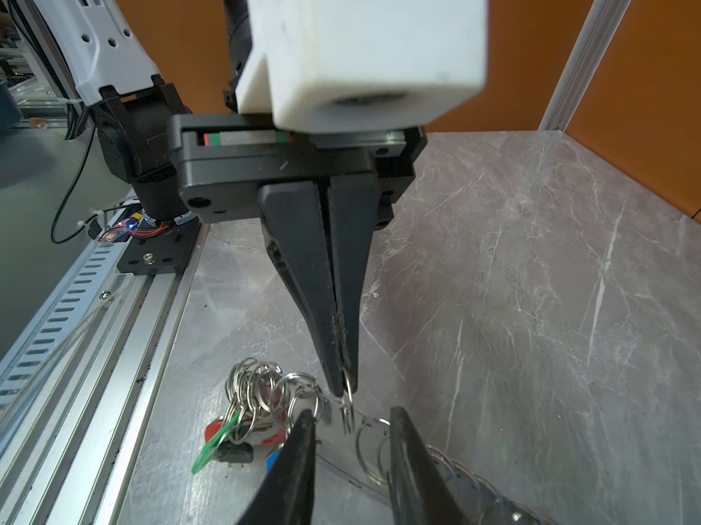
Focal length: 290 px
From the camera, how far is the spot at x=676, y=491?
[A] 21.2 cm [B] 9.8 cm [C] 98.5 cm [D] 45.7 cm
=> A
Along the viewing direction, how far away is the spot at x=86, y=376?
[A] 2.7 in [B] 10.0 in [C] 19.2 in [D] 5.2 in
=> B
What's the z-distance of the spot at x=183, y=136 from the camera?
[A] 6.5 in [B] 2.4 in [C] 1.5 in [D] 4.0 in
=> D
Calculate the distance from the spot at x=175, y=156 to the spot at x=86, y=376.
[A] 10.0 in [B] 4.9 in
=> A
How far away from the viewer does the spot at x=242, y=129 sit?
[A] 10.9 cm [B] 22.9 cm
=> A
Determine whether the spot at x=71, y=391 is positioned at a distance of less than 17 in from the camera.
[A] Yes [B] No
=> A
